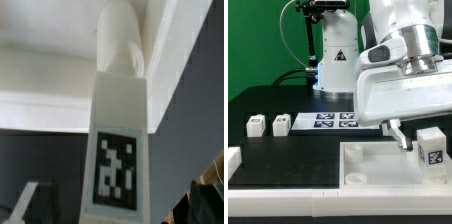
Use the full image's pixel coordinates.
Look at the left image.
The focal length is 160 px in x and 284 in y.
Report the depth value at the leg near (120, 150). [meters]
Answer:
0.081 m
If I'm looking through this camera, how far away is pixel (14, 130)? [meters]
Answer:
0.184 m
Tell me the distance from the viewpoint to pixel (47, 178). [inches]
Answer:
9.7 in
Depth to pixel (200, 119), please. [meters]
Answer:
0.203 m
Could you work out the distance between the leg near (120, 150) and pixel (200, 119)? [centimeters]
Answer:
16.2 cm
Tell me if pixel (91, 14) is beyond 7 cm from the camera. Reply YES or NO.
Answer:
YES
